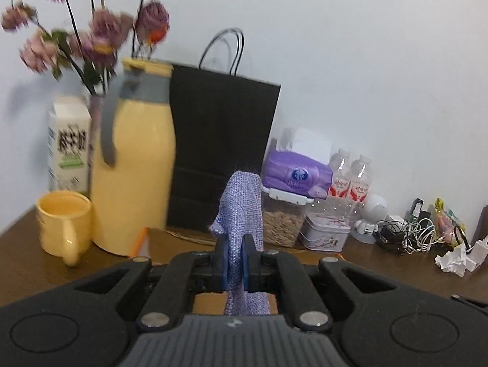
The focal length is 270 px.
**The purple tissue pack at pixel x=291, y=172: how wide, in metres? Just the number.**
0.079

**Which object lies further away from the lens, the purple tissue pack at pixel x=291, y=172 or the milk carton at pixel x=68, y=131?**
purple tissue pack

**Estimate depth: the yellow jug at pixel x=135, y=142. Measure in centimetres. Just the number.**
37.2

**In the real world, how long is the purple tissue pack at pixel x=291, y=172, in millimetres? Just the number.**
142

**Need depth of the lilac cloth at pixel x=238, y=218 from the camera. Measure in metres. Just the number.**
0.150

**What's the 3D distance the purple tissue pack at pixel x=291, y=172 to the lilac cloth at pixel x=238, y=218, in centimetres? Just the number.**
39.7

